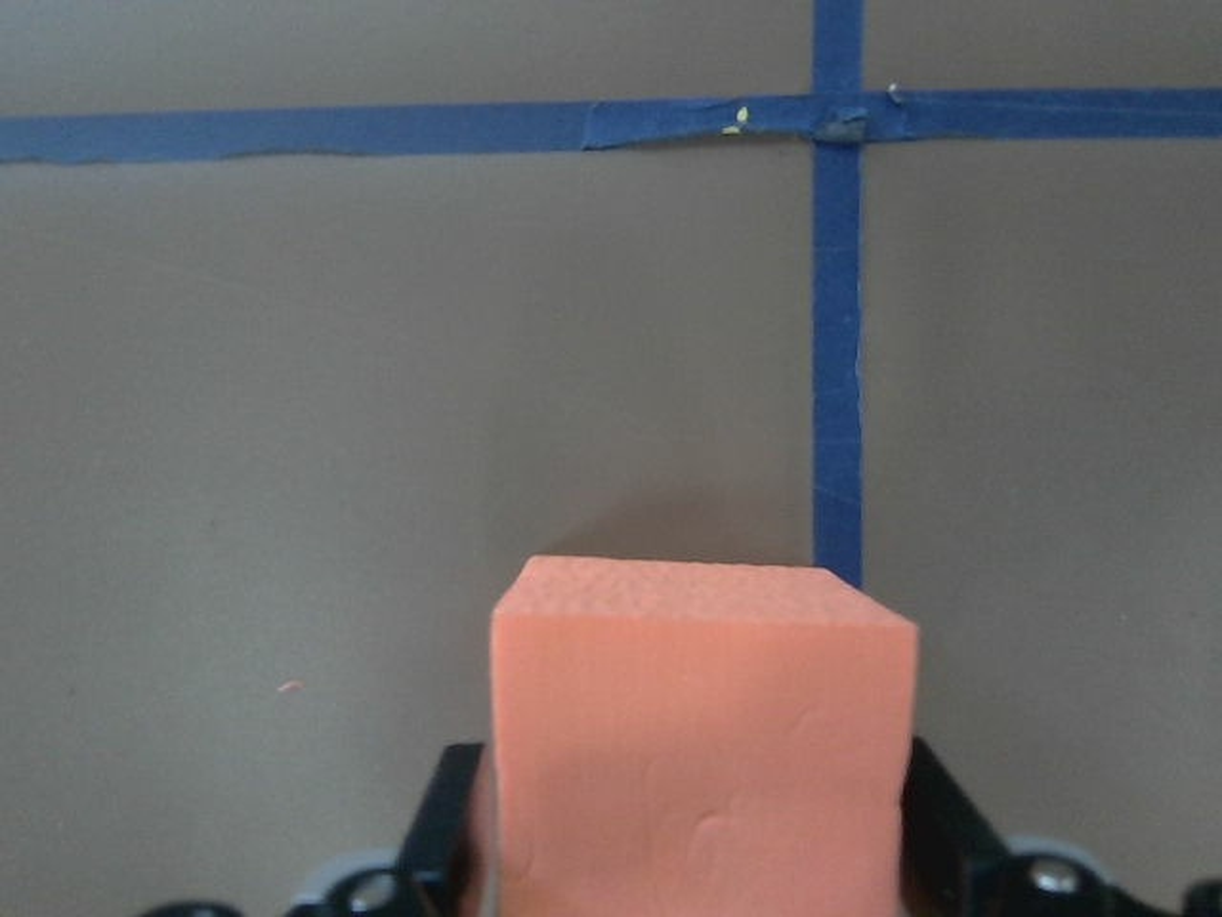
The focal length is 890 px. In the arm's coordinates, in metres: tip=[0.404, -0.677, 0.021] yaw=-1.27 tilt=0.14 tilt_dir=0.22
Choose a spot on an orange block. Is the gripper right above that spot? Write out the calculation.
Orange block: pixel (701, 734)
Spot straight below the gripper: (680, 780)
Error right in the picture ≈ 0.001 m
Error up in the picture ≈ 0.019 m
Picture right, in the arm's axes = (cos(yaw), sin(yaw)) = (cos(-1.27), sin(-1.27)) = (0.296, -0.955)
Picture up, in the arm's axes = (-sin(yaw), cos(yaw)) = (0.955, 0.296)
Move = error right × picture right + error up × picture up = 0.001 × (0.296, -0.955) + 0.019 × (0.955, 0.296) = (0.018, 0.005) m
New position = tip + move = (0.404, -0.677) + (0.018, 0.005) = (0.422, -0.672) m
Length of the move = √(0.018² + 0.005²) = 0.019 m
Lined up (within 0.02 m)? 0.019 < 0.02, so yes
